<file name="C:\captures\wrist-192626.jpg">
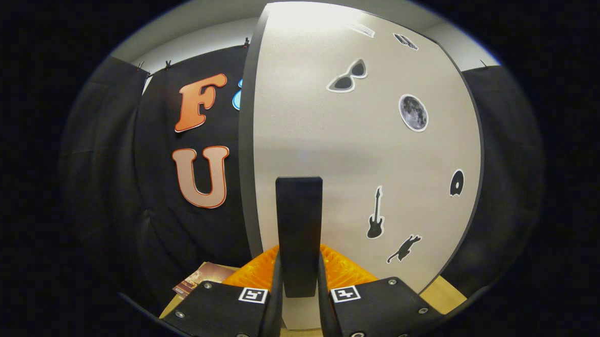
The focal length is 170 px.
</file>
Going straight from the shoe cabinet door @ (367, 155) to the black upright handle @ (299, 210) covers 3.5 inches.
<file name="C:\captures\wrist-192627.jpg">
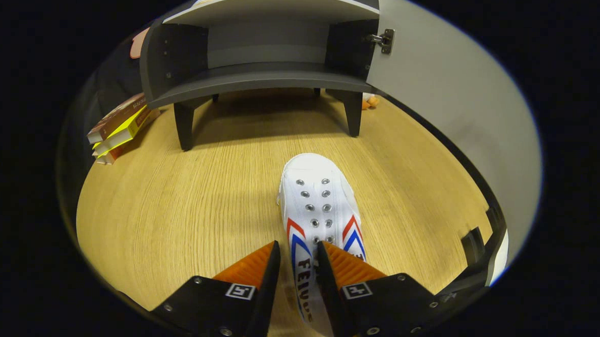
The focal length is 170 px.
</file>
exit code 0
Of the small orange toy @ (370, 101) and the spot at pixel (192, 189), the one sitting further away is the small orange toy @ (370, 101).
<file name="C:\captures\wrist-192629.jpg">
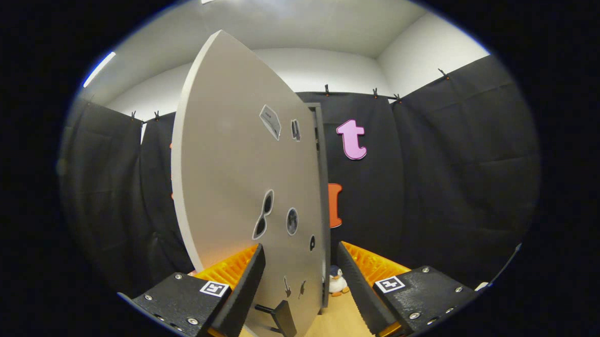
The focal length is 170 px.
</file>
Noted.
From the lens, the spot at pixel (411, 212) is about 34.7 inches away.
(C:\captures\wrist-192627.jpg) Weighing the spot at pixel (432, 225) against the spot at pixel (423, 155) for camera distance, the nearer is the spot at pixel (432, 225).
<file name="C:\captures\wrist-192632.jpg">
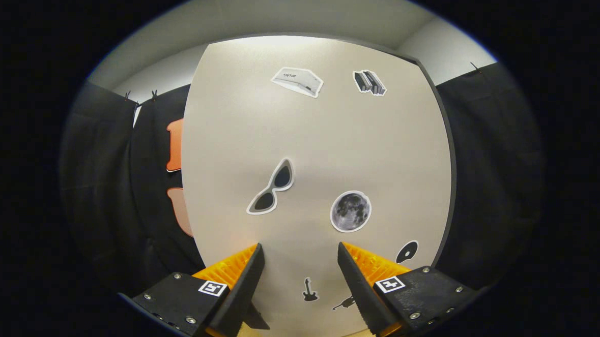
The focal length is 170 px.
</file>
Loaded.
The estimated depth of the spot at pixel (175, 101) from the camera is 30.6 inches.
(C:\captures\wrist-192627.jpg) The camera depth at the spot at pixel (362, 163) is 10.1 inches.
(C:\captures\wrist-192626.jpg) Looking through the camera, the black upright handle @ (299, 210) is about 4.3 inches away.
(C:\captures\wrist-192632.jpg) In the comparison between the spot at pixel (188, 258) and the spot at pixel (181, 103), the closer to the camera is the spot at pixel (188, 258).
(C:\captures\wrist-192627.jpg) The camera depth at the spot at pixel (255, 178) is 8.4 inches.
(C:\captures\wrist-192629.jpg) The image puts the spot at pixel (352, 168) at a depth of 40.3 inches.
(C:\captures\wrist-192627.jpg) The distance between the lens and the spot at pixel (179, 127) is 8.7 inches.
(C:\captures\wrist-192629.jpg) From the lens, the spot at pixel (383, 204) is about 37.9 inches away.
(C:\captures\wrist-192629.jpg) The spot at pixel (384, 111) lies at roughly 41.7 inches from the camera.
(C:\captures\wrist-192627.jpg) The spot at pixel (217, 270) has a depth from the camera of 4.7 inches.
